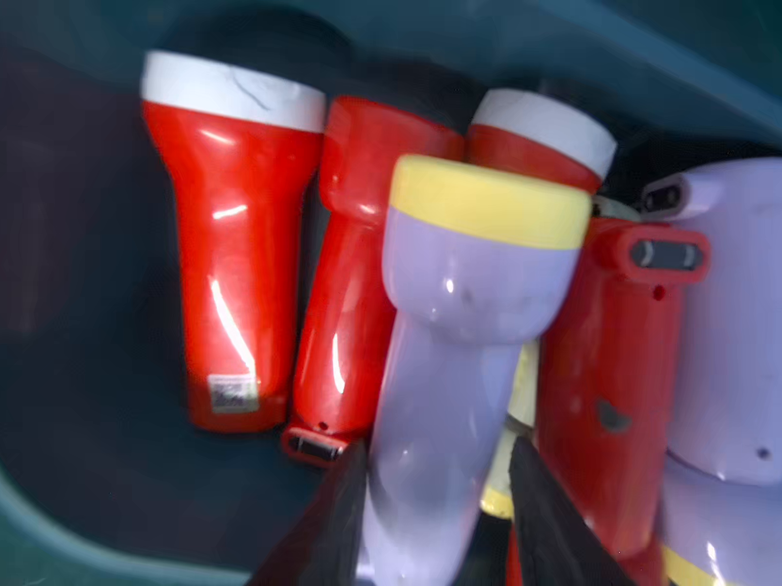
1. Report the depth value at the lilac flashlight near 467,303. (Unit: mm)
74
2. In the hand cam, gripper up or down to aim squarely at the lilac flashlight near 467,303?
up
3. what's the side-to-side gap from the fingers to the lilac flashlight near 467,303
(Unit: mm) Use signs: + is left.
-8
